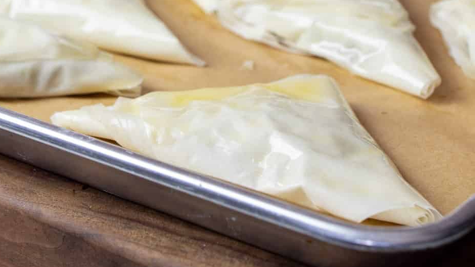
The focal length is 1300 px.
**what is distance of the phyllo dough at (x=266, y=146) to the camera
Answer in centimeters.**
40.2 cm

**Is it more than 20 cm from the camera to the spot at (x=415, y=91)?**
Yes

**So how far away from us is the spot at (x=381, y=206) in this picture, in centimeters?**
37.6 cm

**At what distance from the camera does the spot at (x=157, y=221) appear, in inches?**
15.2 in

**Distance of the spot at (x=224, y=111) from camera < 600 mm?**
Yes

